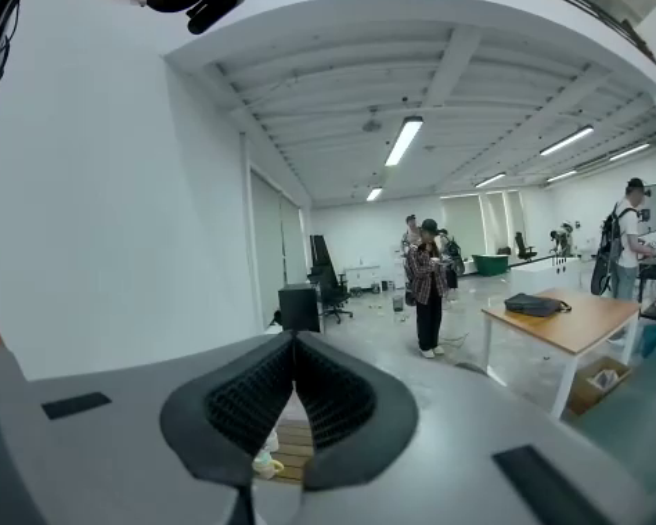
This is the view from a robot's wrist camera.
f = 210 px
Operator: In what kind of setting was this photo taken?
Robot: The photo was taken in a large indoor room with white walls, resembling a workshop or laboratory.
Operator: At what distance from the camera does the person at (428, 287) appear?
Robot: 2.4 m
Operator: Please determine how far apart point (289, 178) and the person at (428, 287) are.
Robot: 2.8 m
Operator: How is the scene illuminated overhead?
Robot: By bright linear ceiling lights
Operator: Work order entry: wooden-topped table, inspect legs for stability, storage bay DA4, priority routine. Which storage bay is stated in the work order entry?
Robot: The stated storage bay is DA4.
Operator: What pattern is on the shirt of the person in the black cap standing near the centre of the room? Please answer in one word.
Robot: Plaid
